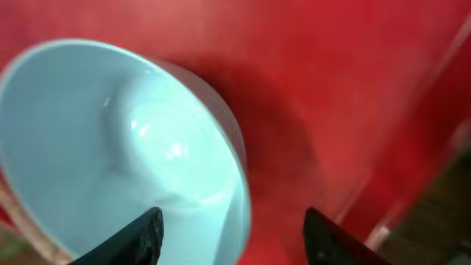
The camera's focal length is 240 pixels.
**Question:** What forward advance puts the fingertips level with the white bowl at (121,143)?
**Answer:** Still 2.5 in.

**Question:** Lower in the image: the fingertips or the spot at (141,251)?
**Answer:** In the image, the spot at (141,251) appears lower than the fingertips.

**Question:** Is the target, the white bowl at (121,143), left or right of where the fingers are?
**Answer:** My answer: left.

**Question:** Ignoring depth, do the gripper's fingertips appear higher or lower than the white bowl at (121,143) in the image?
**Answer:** In the image, the gripper's fingertips appear lower than the white bowl at (121,143).

